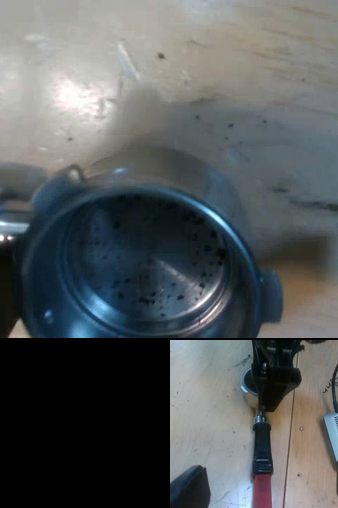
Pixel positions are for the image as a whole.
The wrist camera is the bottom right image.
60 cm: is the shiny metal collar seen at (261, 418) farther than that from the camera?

no

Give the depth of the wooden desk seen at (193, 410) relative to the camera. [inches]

12.5 in

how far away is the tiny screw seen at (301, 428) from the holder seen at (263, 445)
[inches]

3.0 in

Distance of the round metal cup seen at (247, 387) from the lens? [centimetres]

29.4 cm

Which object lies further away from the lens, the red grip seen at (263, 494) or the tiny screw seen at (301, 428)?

the tiny screw

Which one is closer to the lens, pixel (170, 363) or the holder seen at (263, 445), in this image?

the holder seen at (263, 445)

